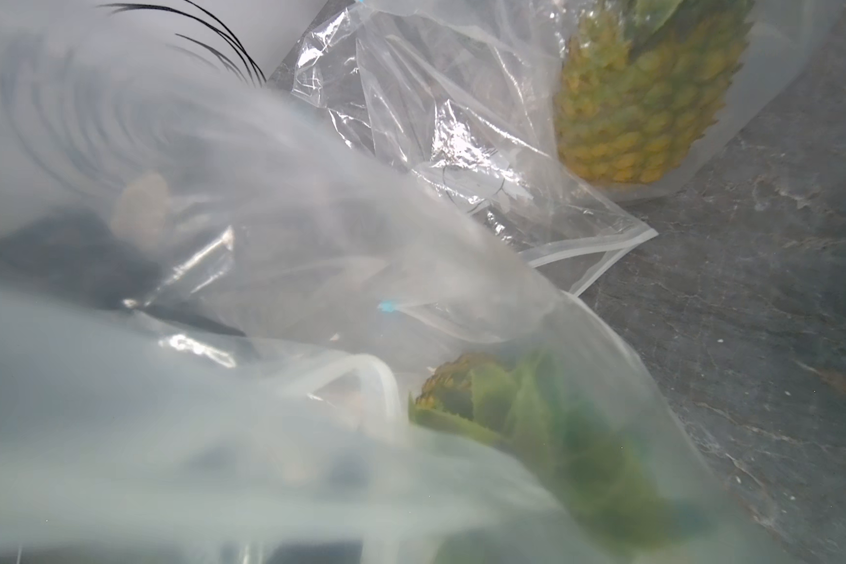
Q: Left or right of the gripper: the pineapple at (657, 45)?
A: right
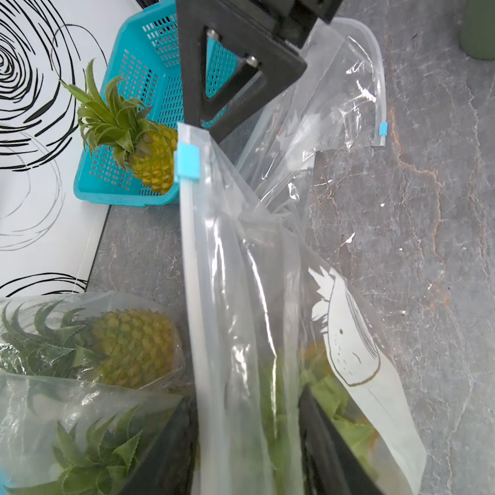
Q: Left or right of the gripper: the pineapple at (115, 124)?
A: left
